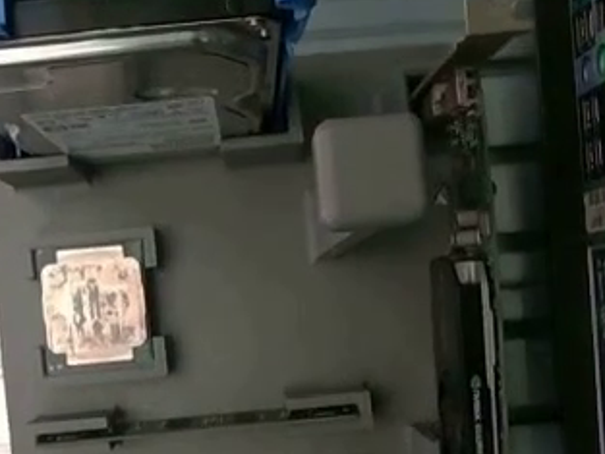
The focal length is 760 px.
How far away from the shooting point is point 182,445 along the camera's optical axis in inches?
12.82

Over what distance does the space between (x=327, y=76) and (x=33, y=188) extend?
13.9 centimetres

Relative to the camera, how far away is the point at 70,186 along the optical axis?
33.4cm

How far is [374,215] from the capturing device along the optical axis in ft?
0.67

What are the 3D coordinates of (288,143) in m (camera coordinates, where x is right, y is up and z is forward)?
(-0.006, 0.032, 0.309)

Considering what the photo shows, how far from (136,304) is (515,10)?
184 mm

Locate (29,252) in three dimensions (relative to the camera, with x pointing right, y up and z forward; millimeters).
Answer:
(-116, -11, 320)

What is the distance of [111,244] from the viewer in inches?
12.67

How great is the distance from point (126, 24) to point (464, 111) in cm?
13.1

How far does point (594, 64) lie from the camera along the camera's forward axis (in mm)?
328

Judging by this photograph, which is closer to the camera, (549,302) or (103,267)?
(103,267)

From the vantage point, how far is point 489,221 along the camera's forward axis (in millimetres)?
267

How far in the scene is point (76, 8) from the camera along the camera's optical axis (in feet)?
0.64

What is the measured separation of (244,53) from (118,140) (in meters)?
0.09

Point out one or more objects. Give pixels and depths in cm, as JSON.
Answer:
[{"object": "grey tray", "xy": [244, 321], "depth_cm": 33.2}, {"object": "square processor chip", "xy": [95, 306], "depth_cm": 31.7}, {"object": "hard drive", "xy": [107, 60], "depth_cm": 20.2}, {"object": "upright expansion card", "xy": [466, 393], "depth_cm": 26.8}]

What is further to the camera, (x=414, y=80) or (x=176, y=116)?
(x=414, y=80)

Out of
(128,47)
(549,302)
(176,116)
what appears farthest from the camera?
(549,302)

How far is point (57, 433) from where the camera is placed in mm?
306
